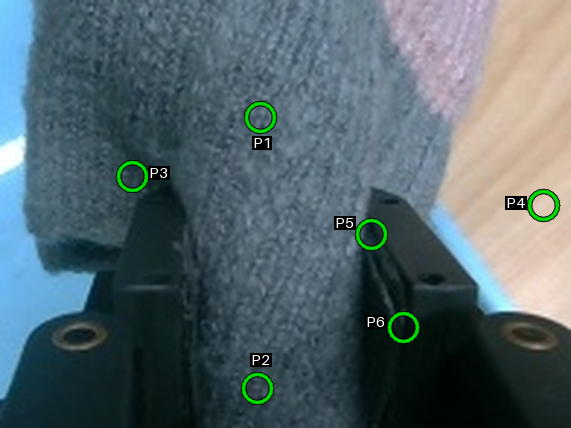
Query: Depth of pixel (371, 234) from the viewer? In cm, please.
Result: 9.3cm
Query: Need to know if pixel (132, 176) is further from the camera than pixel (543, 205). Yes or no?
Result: no
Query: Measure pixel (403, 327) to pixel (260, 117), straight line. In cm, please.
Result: 3.4cm
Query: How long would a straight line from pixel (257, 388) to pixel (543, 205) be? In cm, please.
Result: 23.4cm
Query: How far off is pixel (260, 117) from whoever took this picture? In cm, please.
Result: 8.7cm
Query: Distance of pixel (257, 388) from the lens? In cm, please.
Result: 8.4cm
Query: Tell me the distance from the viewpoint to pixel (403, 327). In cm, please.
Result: 7.9cm
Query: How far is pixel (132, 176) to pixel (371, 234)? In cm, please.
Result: 4.2cm
